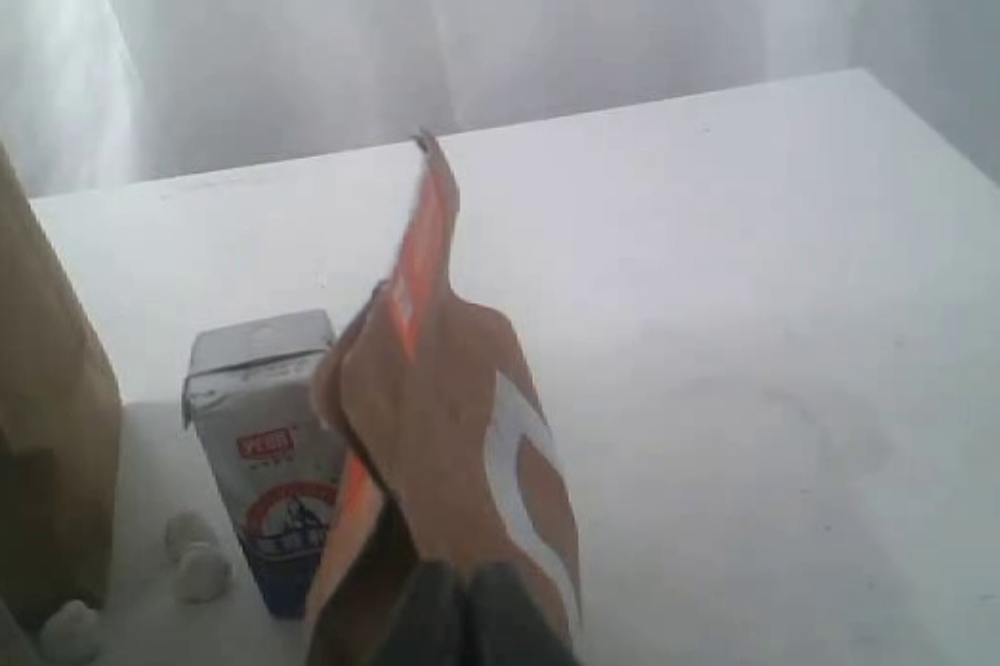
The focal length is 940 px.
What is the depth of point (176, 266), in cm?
62.0
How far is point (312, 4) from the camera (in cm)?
73.7
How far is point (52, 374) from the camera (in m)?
0.372
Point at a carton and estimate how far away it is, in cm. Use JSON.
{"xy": [273, 458], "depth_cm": 30.4}
